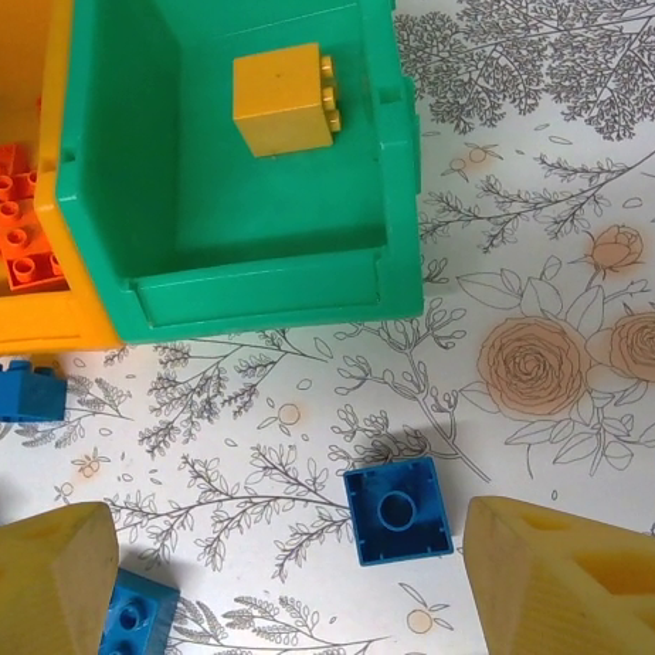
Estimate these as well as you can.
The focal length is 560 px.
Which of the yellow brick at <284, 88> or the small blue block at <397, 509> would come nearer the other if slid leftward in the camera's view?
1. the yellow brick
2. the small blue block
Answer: 2.
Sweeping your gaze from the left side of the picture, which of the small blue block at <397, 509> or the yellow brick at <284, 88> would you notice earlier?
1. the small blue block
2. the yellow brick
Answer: 2.
